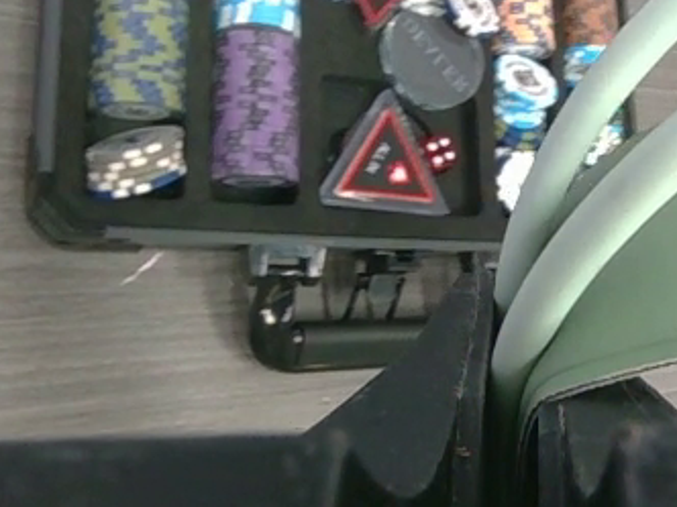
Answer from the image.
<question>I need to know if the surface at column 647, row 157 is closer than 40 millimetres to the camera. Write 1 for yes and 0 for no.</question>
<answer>0</answer>
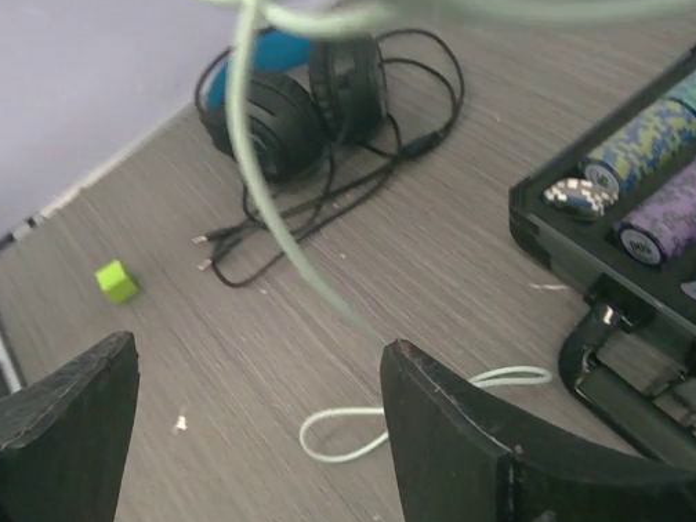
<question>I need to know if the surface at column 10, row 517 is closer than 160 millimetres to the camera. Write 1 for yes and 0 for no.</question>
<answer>1</answer>
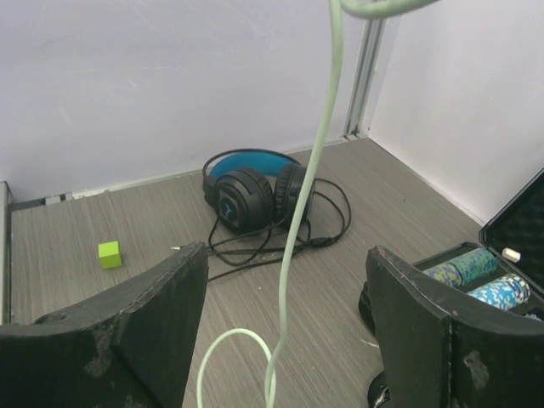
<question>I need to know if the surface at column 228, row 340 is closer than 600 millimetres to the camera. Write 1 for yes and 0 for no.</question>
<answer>1</answer>
